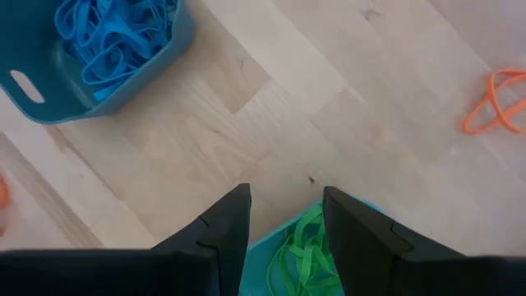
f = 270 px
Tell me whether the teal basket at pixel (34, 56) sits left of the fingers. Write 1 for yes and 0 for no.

1

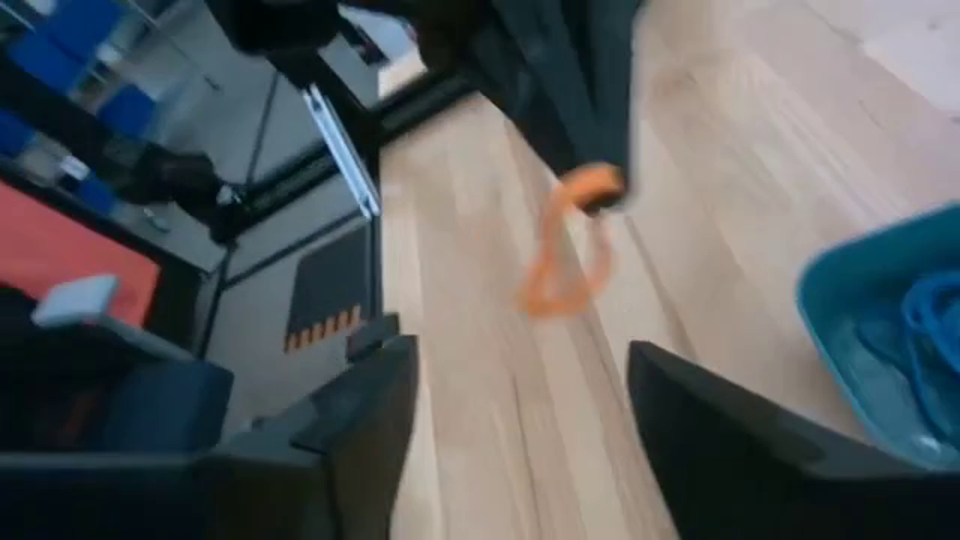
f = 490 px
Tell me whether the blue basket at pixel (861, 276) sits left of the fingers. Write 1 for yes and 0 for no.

0

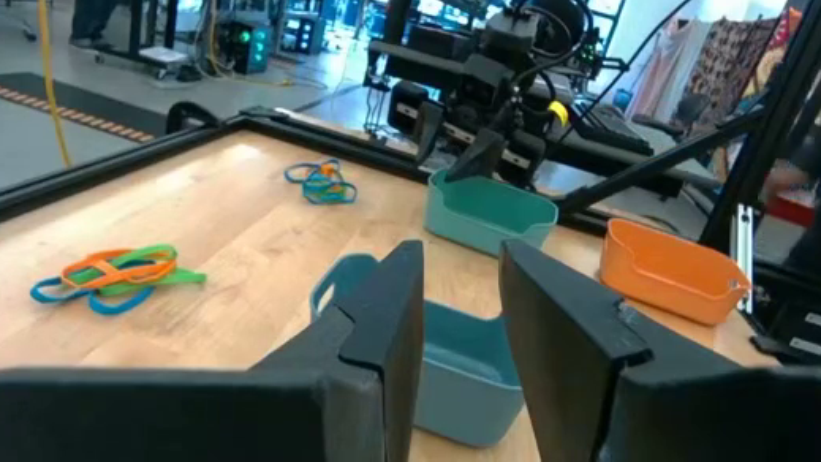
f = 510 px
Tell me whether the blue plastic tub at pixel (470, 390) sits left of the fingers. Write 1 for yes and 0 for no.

0

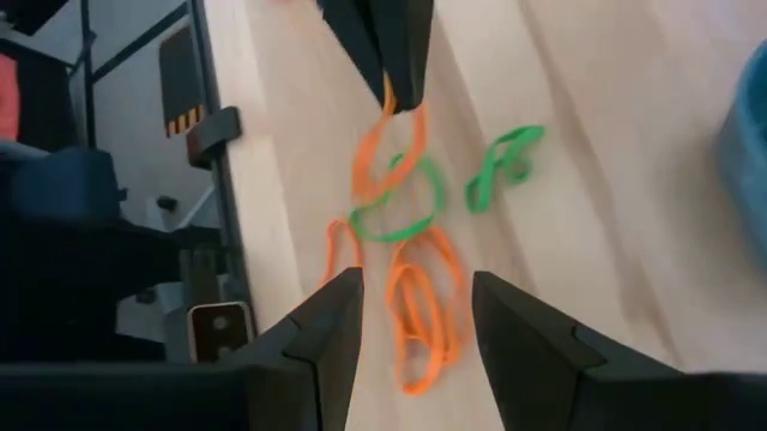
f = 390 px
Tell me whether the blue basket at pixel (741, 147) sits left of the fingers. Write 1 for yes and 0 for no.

0

